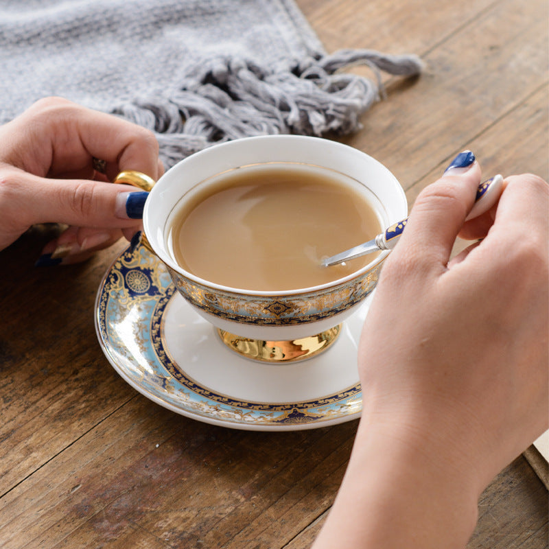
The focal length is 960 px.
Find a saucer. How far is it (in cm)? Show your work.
Position in the image: (208, 364)
Edge pixels: (95, 310), (359, 415)
Span in the image = sqrt((359 - 95)**2 + (415 - 310)**2) = 284 px
Actual span ~ 10.9 cm
Depth = focal length * actual span / span in the image = 960 * 10.9 / 284 = 36.8 cm
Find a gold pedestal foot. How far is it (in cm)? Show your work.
Position in the image: (281, 347)
Edge pixels: (228, 347), (331, 344)
Span in the image = sqrt((331 - 228)**2 + (347 - 344)**2) = 103 px
Actual span ~ 4.0 cm
Depth = focal length * actual span / span in the image = 960 * 4.0 / 103 = 37.3 cm
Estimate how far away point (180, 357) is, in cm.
37.8
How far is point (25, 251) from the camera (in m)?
0.44
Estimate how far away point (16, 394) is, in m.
0.37
